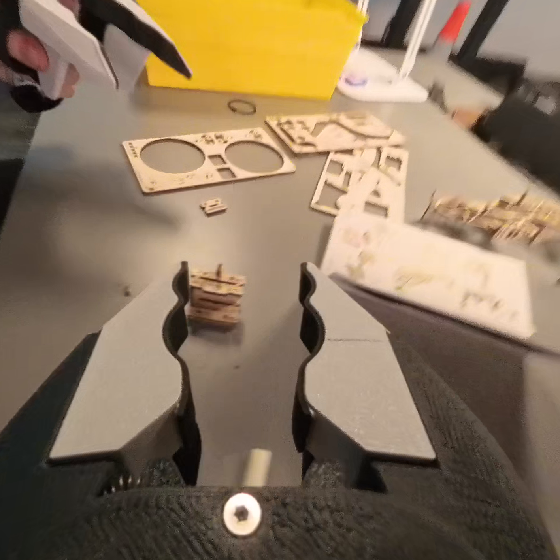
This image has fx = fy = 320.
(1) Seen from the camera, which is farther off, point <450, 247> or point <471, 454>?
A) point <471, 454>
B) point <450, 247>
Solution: B
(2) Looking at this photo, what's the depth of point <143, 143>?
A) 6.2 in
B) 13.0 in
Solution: B
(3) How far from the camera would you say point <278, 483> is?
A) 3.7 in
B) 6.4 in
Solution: B
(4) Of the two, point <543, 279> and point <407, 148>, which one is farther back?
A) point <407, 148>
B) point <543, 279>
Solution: A
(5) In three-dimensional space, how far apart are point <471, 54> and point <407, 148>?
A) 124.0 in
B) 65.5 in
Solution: B
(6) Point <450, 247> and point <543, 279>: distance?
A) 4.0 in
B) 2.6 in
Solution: A
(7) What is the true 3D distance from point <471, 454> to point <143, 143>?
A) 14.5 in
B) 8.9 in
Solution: A
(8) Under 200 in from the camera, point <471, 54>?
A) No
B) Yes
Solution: B
